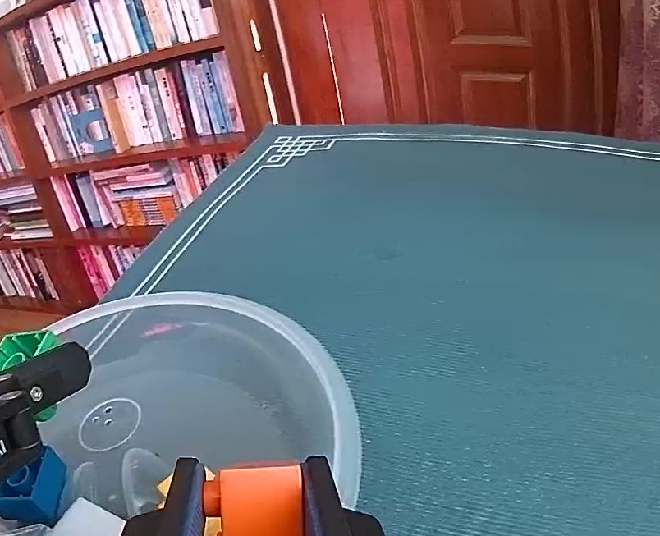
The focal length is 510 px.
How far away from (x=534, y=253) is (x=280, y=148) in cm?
31.8

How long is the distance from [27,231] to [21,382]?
1.735 m

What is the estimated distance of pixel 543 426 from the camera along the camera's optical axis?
0.673 ft

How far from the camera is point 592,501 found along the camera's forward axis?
0.557 feet

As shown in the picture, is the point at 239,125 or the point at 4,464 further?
the point at 239,125

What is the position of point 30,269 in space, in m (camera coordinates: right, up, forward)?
(-1.132, 0.024, 1.686)

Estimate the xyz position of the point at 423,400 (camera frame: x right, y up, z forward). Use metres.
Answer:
(0.045, -0.061, 0.228)

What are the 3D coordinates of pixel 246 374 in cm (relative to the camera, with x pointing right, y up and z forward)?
(-4.0, -5.2, 23.9)

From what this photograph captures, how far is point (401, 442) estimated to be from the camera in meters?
0.210

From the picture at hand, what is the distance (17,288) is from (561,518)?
212.0cm

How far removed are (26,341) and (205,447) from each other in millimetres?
94

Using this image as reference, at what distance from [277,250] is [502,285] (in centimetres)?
15.8

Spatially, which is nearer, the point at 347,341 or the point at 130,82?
the point at 347,341

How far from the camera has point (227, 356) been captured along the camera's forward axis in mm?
247

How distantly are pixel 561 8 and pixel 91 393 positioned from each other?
1160mm

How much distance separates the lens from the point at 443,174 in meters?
0.430

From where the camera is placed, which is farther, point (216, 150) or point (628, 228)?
point (216, 150)

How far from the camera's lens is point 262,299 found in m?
0.311

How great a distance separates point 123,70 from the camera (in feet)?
3.841

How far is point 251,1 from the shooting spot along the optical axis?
1057 millimetres

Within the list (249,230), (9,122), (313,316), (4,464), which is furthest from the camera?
(9,122)

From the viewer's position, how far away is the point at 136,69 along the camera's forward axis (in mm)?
1166

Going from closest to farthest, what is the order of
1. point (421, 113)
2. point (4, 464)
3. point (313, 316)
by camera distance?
1. point (4, 464)
2. point (313, 316)
3. point (421, 113)
